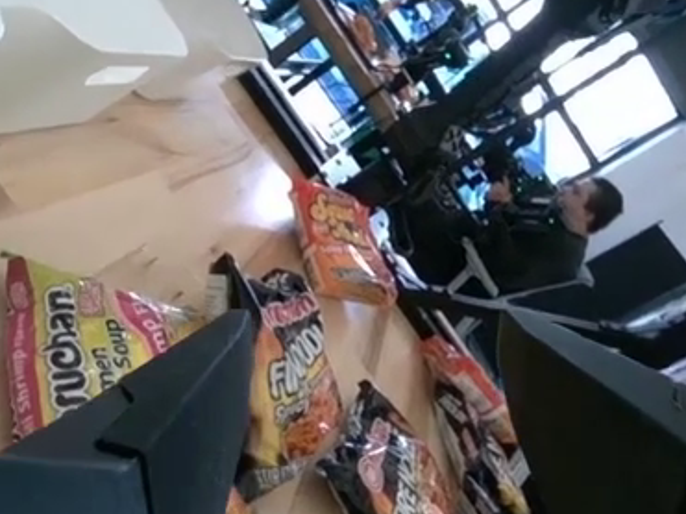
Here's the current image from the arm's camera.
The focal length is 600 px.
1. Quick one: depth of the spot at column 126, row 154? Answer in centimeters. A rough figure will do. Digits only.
41
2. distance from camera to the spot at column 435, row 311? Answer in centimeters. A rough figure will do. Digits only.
83
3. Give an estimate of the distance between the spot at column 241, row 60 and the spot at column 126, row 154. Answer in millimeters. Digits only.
142
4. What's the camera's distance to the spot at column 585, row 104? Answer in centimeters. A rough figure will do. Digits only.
302
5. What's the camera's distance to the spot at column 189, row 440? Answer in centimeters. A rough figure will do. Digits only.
7
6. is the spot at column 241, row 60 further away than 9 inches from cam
Yes.
